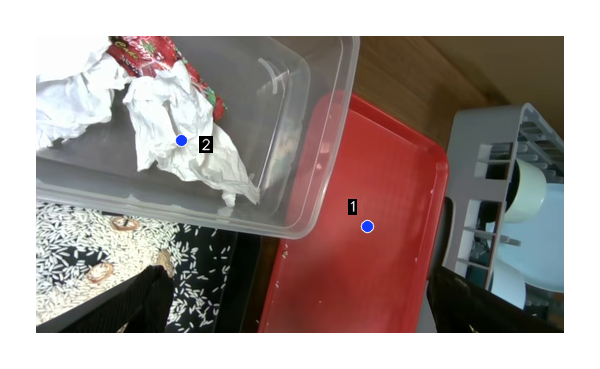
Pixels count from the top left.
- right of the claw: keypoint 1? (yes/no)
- Yes
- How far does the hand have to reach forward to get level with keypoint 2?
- Approximately 14.0 centimeters
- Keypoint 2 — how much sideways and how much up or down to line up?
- 9.6 centimeters left; 1.0 centimeters up
